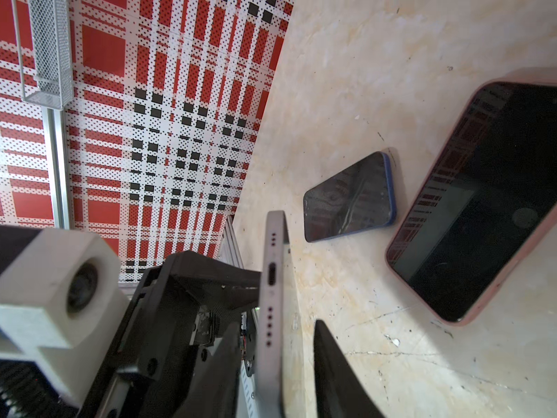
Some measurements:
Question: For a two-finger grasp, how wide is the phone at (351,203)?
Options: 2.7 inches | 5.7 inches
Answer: 2.7 inches

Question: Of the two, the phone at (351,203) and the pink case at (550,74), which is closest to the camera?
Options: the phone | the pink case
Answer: the pink case

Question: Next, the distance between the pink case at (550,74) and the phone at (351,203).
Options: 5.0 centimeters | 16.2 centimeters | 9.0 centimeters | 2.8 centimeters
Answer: 16.2 centimeters

